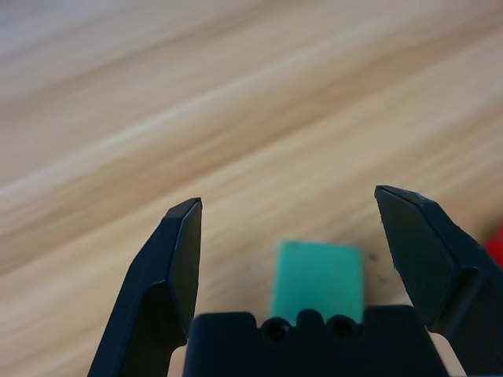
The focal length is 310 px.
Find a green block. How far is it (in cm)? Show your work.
Pixel: (318, 275)
Edge pixels: (276, 281), (363, 288)
Apparent size = sqrt((363 - 276)**2 + (288 - 281)**2) = 87 px
True size ~ 3.9 cm
Depth = focal length * true size / apparent size = 310 * 3.9 / 87 = 13.9 cm
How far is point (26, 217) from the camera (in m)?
0.240
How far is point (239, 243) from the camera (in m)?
0.201
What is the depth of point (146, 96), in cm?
30.2
